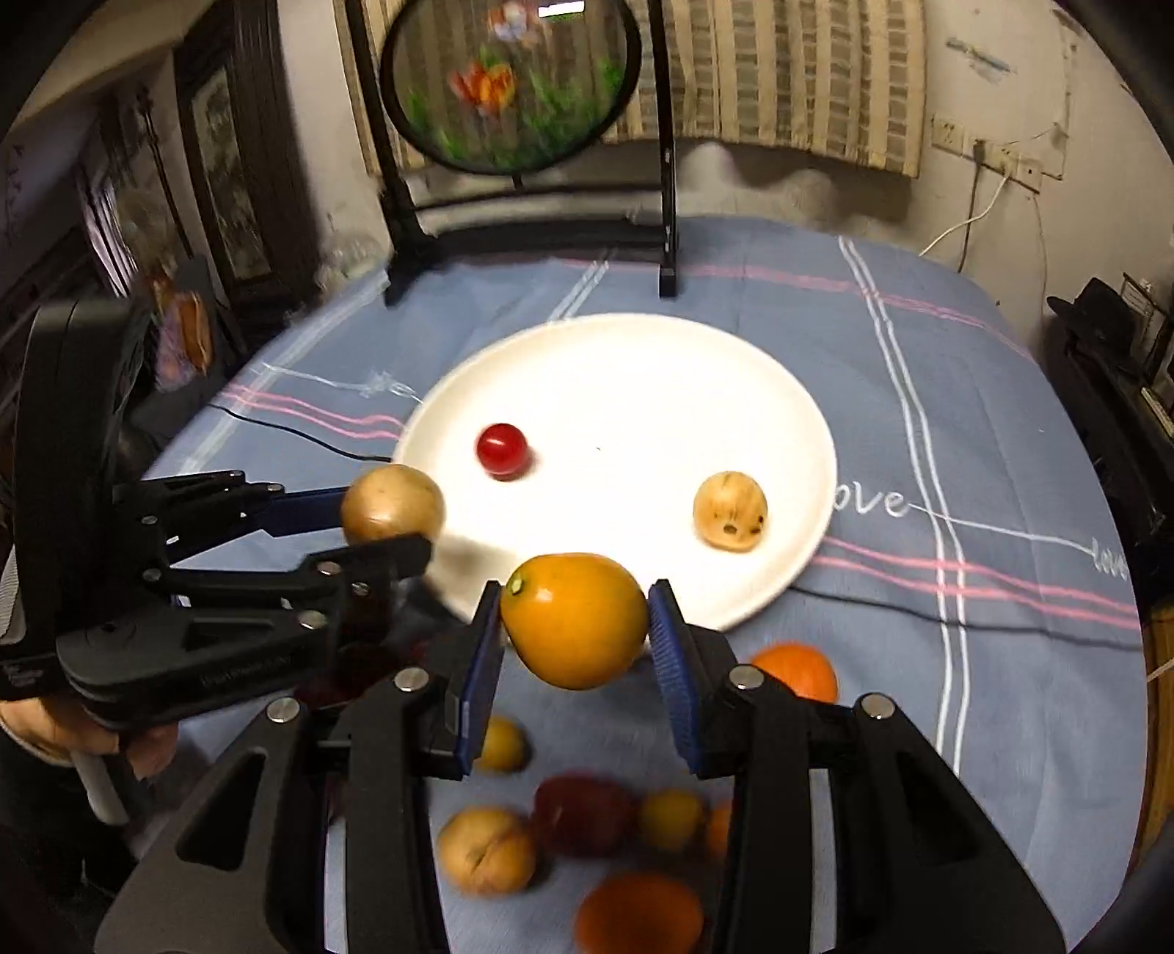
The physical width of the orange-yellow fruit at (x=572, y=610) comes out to 3.4 cm.
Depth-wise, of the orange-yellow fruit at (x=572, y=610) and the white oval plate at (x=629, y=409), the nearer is the orange-yellow fruit.
